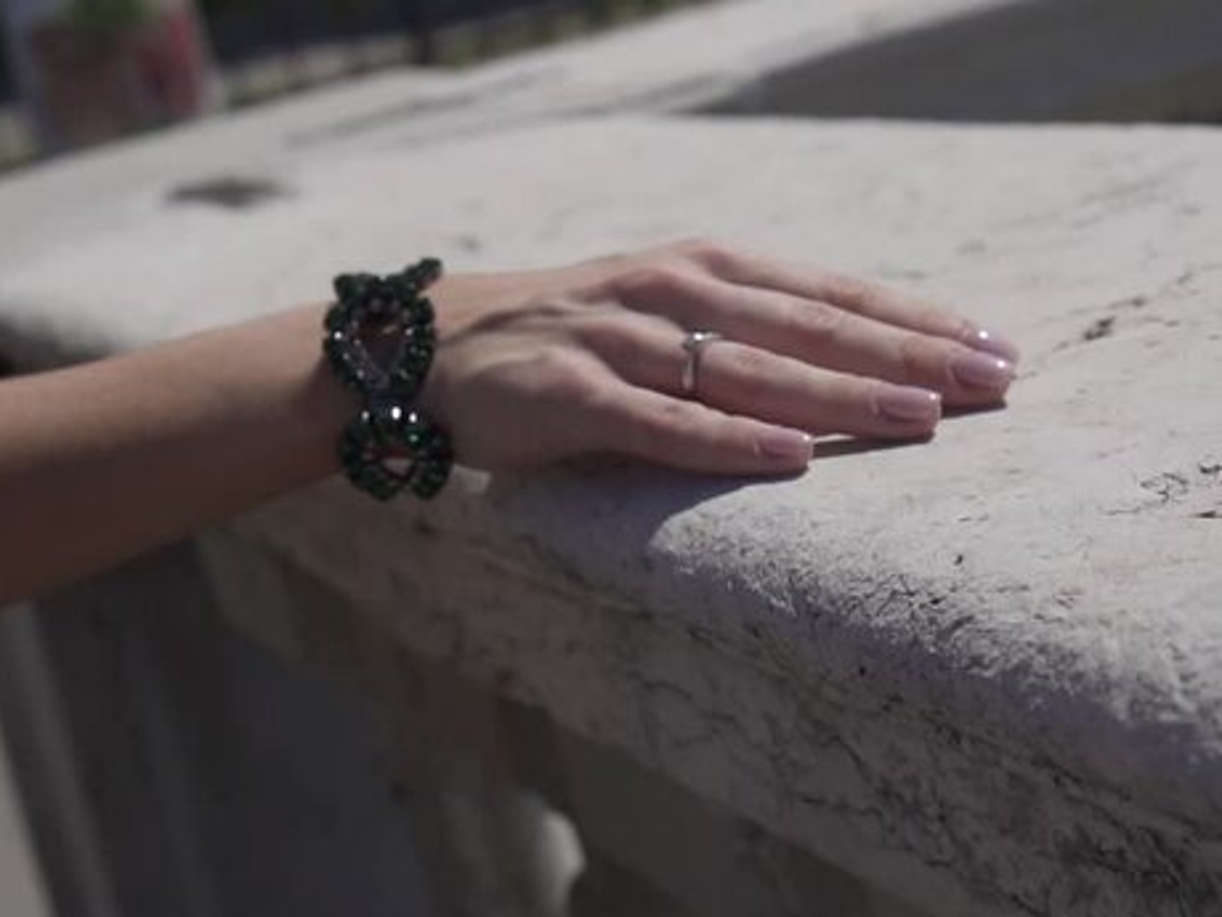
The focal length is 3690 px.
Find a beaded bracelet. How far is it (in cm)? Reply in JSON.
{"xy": [389, 381], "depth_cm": 102.0}
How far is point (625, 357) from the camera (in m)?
0.980
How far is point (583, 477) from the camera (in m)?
0.972
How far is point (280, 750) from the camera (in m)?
1.463
